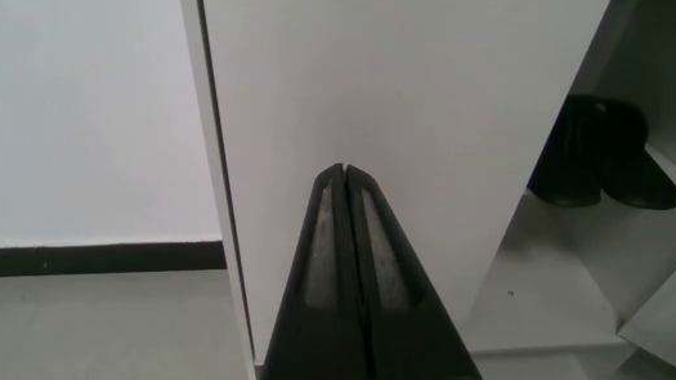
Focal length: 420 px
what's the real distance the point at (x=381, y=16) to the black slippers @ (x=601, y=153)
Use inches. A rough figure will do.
Somewhere around 13 in.
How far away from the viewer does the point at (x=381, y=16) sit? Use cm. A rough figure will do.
About 24 cm.
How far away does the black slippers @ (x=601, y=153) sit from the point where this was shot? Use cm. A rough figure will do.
Looks like 47 cm.
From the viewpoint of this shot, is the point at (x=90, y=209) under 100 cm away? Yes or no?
Yes
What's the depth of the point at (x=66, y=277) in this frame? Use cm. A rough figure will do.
Depth: 71 cm.
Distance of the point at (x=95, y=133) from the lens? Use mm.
Approximately 568 mm.
